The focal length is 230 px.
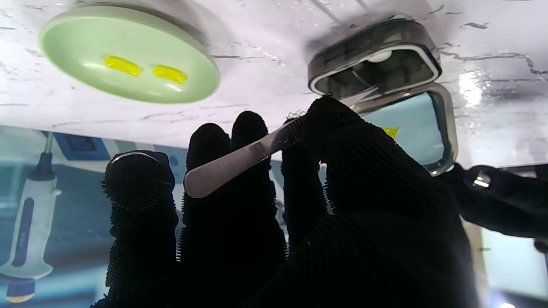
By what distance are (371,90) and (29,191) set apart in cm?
61.5

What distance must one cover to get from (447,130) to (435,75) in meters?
0.038

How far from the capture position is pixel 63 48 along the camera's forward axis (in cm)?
13.5

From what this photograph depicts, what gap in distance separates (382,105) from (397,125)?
2.1 centimetres

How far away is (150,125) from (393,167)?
0.317 m

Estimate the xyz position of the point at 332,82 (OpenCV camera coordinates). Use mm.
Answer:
(52, -55, 182)

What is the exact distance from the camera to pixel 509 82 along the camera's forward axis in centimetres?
18.9

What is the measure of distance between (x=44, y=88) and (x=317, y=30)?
25.0 centimetres

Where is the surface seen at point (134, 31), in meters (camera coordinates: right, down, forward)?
(-0.077, -0.071, 0.136)

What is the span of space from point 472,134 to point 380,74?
26.7 cm

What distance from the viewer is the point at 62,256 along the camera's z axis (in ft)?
1.462

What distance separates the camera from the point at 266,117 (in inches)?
10.94

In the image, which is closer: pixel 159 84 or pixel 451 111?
pixel 451 111

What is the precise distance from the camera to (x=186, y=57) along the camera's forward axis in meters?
0.159

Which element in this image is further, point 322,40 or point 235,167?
point 322,40

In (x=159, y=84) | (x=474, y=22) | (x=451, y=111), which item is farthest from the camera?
(x=159, y=84)

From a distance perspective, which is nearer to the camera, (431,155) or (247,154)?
(247,154)

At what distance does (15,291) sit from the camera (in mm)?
392

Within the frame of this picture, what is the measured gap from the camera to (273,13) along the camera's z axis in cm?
12.5

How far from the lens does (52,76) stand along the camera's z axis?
195mm

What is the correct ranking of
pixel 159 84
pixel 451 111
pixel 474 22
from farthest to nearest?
pixel 159 84, pixel 451 111, pixel 474 22

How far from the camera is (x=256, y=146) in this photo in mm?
105

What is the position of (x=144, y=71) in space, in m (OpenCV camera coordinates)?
(-0.091, -0.062, 0.175)
